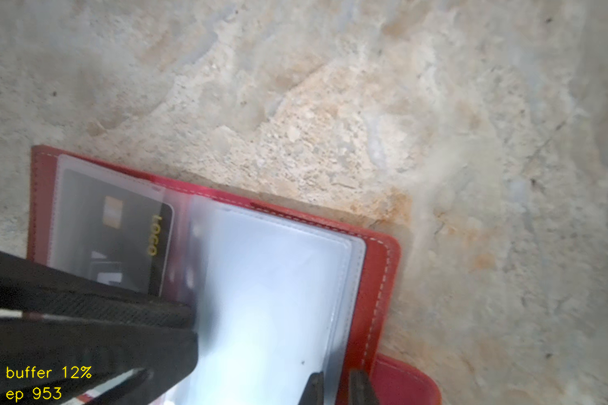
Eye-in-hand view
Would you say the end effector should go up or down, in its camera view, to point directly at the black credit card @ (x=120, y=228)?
up
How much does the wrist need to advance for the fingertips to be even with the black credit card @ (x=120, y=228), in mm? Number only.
47
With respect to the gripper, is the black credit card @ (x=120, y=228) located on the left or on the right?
left
